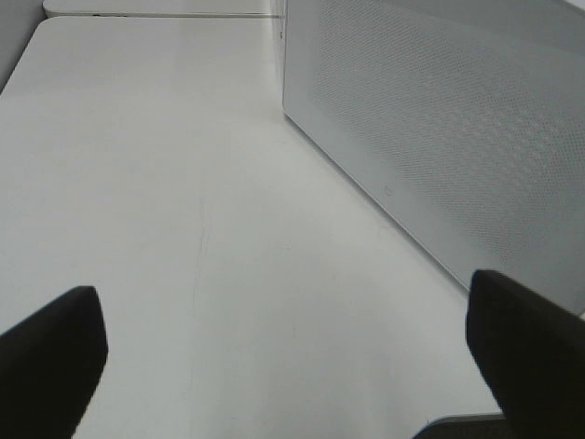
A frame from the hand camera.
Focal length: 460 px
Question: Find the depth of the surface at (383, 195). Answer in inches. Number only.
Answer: 17.5

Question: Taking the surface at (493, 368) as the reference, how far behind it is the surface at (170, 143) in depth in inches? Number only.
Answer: 15.6

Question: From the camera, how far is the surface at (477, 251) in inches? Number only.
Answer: 14.4

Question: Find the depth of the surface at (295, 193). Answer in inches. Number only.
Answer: 18.5

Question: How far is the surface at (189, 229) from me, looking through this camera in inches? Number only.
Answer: 17.3

